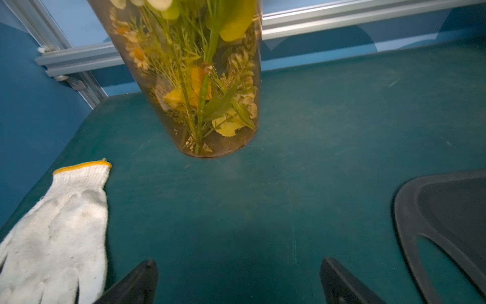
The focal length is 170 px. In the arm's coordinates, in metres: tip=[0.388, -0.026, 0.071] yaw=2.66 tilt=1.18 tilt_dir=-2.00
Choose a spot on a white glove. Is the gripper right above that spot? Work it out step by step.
White glove: pixel (57, 231)
Going straight down, the gripper lands at: (248, 275)
Error right in the image ≈ -0.192 m
Error up in the image ≈ 0.037 m
Image right, in the arm's axes = (cos(yaw), sin(yaw)) = (cos(2.66), sin(2.66)) = (-0.886, 0.463)
Image up, in the arm's axes = (-sin(yaw), cos(yaw)) = (-0.463, -0.886)
Move = error right × image right + error up × image up = -0.192 × (-0.886, 0.463) + 0.037 × (-0.463, -0.886) = (0.153, -0.122) m
Target = tip + move = (0.388, -0.026) + (0.153, -0.122) = (0.541, -0.148) m
Distance to move = √(0.153² + (-0.122)²) = 0.196 m
Lined up (within 0.02 m)? 0.196 ≥ 0.02, so no
